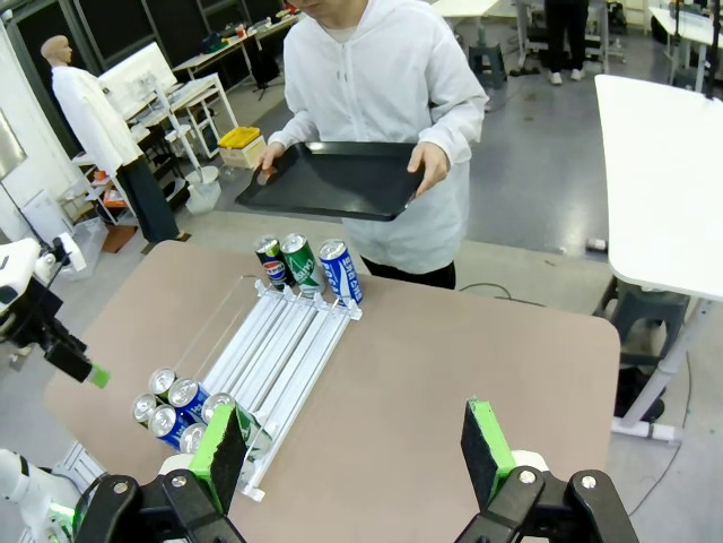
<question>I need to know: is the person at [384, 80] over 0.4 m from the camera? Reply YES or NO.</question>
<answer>YES</answer>
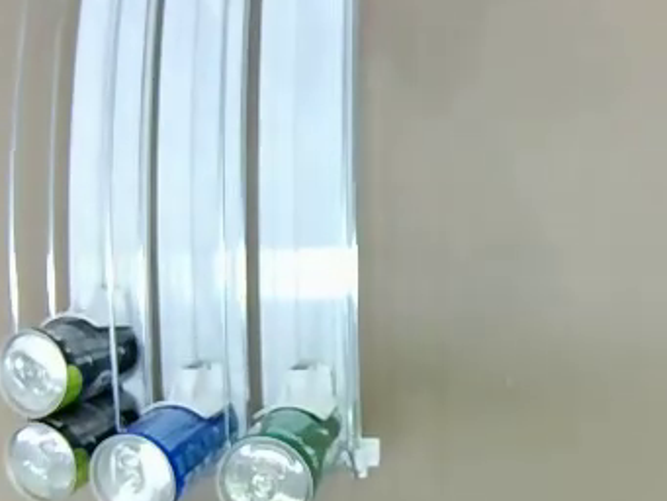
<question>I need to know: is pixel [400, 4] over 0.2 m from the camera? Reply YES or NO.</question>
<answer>YES</answer>
